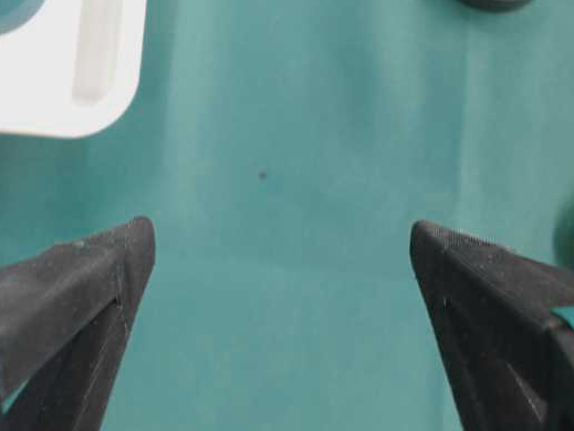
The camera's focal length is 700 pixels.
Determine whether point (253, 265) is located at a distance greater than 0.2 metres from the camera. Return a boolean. true
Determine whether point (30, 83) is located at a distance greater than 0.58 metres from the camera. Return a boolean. false
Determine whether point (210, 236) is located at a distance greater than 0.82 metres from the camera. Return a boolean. false
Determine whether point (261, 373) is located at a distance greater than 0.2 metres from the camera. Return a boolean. true
